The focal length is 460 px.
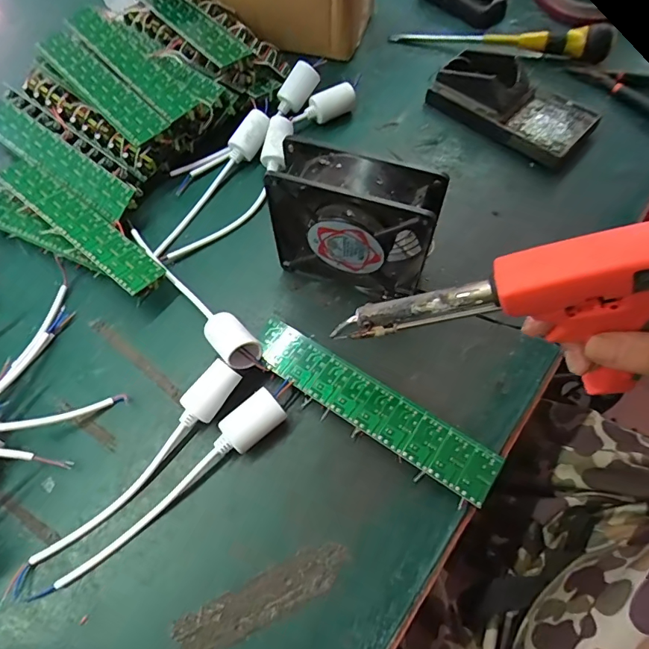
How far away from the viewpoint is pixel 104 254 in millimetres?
390

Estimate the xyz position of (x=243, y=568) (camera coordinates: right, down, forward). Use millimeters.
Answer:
(-55, 165, 310)

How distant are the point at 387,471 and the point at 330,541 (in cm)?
6.2

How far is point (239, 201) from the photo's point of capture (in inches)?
18.58

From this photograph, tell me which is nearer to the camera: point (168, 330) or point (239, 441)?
point (239, 441)

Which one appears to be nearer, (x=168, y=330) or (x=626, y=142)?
(x=168, y=330)

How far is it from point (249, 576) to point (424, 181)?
290 millimetres

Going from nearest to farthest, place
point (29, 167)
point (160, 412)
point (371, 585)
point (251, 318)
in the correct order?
point (371, 585) → point (160, 412) → point (251, 318) → point (29, 167)

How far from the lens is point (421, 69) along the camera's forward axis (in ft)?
1.708

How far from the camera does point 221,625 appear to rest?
0.295 m

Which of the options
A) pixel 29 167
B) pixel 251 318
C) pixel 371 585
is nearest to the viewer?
pixel 371 585

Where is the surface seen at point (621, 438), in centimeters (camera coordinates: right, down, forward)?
(29.5, 11.3, 45.6)

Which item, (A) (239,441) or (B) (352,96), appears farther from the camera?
(B) (352,96)

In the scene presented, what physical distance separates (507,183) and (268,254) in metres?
0.240

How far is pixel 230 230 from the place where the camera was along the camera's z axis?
42.5 centimetres

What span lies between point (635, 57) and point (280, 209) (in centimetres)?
43.1

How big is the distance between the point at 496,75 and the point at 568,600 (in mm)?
451

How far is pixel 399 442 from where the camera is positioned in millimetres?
327

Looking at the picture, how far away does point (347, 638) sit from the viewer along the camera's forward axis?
0.289 metres

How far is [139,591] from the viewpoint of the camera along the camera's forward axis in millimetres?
305

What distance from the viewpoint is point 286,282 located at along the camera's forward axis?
40.6 centimetres

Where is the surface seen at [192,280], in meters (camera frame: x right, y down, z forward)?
(-0.115, -0.038, 0.401)

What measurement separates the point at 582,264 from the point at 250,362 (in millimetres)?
231
